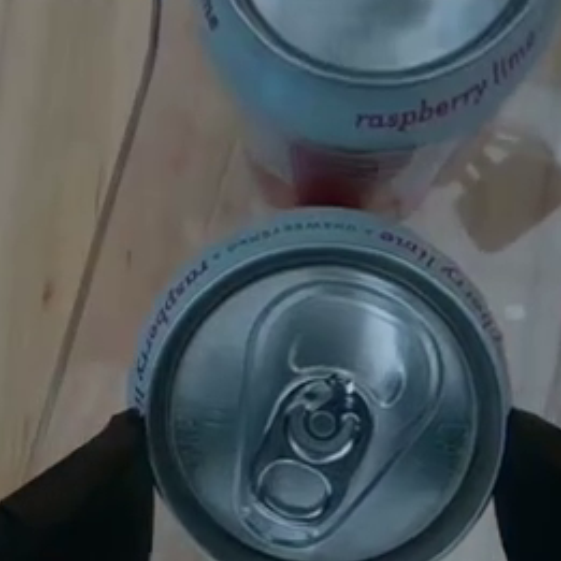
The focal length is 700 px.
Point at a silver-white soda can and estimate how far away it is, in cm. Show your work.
Position in the image: (377, 31)
Edges: (220, 73), (527, 73)
Span in pixels = 527 - 220 = 307 px
Actual span ~ 5.1 cm
Depth = focal length * actual span / span in pixels = 700 * 5.1 / 307 = 11.6 cm
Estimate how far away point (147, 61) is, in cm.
23.2
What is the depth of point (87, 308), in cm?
23.4
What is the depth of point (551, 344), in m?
0.22
